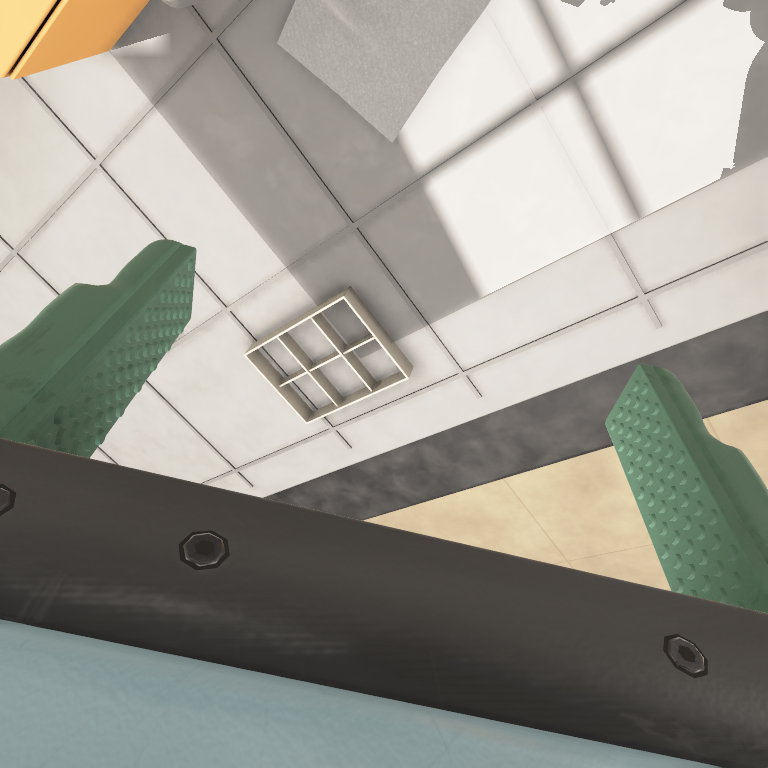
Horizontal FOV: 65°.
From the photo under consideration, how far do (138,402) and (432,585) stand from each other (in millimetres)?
959

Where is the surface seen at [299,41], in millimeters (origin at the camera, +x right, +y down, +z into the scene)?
(-77, -310, 547)

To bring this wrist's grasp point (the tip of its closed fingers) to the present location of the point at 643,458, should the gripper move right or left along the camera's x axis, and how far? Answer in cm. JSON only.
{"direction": "right", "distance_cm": 5.1}

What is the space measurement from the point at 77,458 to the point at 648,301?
2.083ft

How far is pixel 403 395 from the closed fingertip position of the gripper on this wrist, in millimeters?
632

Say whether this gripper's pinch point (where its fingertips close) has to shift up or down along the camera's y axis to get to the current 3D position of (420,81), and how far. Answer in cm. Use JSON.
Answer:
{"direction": "up", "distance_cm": 25.9}

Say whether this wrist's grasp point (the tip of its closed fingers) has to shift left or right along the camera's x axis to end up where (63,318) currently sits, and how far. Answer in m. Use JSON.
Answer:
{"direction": "left", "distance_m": 0.063}

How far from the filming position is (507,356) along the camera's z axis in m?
0.700

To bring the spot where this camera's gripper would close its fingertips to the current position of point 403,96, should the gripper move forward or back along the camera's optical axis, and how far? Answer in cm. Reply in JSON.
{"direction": "forward", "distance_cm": 40.0}

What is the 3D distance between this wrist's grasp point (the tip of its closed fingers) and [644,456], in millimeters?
60

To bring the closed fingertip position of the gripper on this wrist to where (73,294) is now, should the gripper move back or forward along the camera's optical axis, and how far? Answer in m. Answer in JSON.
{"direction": "back", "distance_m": 0.041}

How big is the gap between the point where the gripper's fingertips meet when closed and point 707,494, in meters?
0.073

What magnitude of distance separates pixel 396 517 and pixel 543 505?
52.2 cm

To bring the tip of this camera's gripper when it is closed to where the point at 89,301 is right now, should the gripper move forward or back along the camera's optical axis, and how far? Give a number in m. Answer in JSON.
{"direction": "back", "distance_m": 0.041}

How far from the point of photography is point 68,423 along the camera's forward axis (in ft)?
0.311

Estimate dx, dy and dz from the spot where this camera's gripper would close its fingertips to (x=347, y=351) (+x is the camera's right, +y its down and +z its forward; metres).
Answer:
(-0.052, -0.029, 0.590)

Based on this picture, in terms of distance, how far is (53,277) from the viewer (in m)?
0.825

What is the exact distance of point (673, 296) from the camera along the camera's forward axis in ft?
1.992

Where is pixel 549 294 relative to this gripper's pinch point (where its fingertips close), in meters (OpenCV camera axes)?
(0.169, -0.084, 0.490)

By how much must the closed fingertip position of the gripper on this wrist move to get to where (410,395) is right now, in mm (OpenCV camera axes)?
(27, 26, 624)
